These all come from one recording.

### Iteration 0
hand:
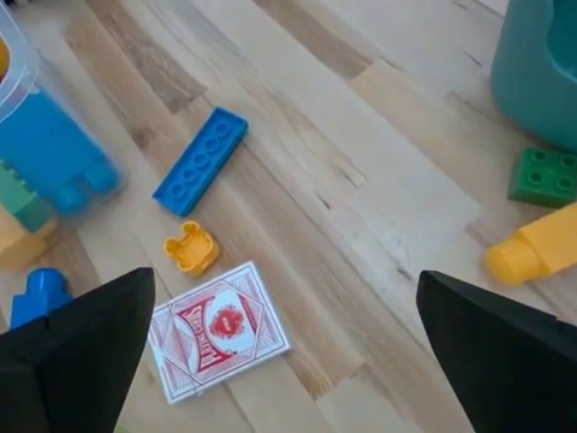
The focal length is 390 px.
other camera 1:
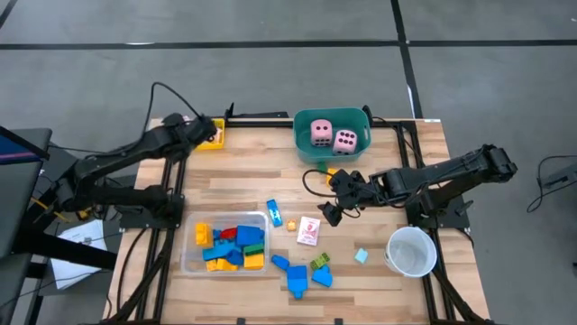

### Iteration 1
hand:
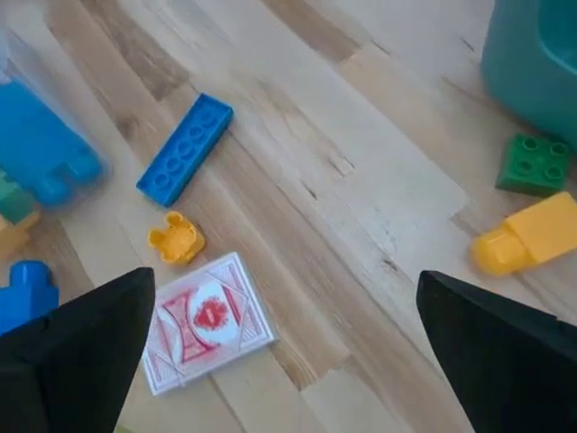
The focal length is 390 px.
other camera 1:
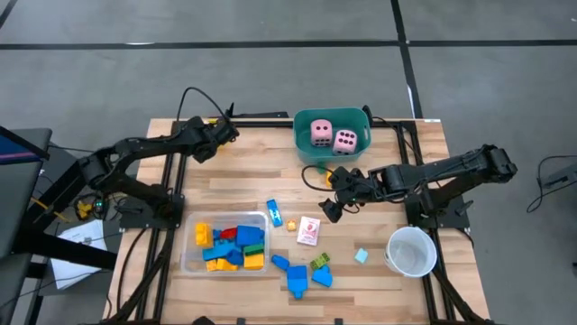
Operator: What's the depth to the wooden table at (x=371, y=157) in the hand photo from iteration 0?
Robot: 0.313 m
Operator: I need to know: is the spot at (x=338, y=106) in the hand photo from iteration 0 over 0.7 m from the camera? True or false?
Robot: false
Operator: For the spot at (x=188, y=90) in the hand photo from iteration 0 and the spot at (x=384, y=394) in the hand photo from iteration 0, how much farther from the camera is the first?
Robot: 0.102 m
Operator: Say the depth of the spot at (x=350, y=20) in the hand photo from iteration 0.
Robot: 0.359 m
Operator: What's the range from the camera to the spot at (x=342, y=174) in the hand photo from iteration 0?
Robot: 0.311 m
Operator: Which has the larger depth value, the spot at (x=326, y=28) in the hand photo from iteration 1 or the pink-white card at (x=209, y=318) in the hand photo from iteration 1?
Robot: the spot at (x=326, y=28) in the hand photo from iteration 1
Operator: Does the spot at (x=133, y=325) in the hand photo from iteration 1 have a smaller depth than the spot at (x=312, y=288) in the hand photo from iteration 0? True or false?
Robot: true
